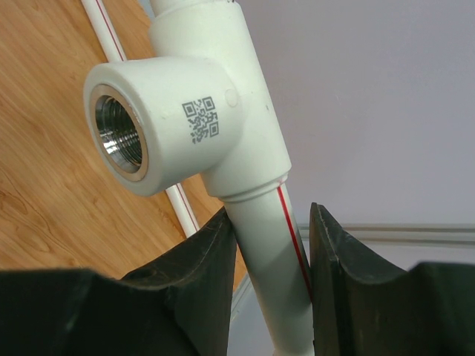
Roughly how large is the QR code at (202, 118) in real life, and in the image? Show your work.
Real span ≈ 1.1 cm
Edge pixels: (197, 100), (207, 136)
Apparent span = sqrt((207 - 197)^2 + (136 - 100)^2) = 37 px
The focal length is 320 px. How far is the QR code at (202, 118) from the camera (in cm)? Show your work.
Depth = focal length * real span / apparent span = 320 * 1.1 / 37 = 9.5 cm
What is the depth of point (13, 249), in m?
0.362
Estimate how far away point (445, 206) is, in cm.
53.4
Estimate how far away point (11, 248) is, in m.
0.360
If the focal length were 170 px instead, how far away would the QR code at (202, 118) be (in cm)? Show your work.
Depth = focal length * real span / apparent span = 170 * 1.1 / 37 = 5.1 cm
